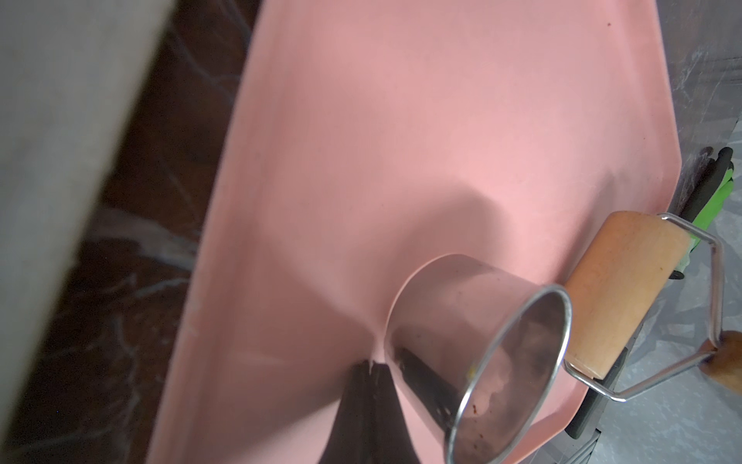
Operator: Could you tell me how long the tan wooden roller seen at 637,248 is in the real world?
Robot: ~3.8 inches
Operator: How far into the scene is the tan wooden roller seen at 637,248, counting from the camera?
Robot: ~6.0 inches
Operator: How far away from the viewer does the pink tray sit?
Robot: ~3.2 inches
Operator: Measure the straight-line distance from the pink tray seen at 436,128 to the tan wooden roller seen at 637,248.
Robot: ~6.3 inches
